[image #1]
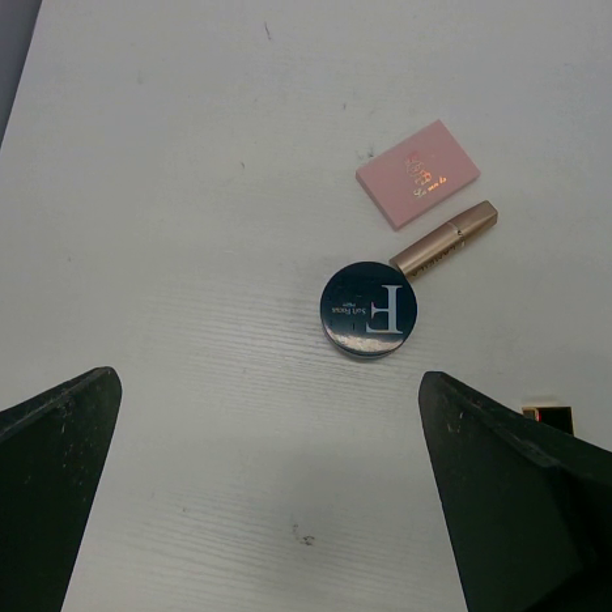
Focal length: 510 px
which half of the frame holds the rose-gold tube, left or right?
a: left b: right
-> b
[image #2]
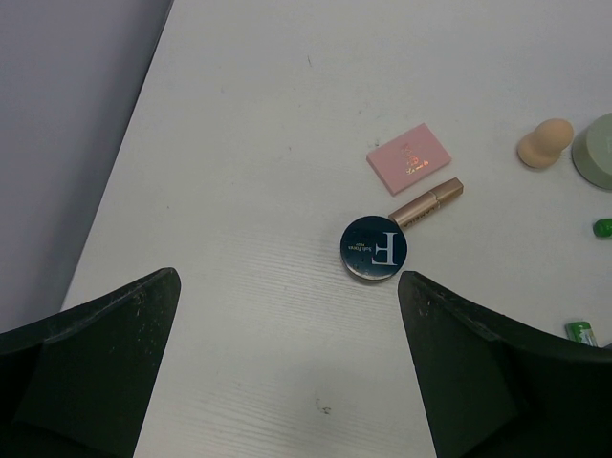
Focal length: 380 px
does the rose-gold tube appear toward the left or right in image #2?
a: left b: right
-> b
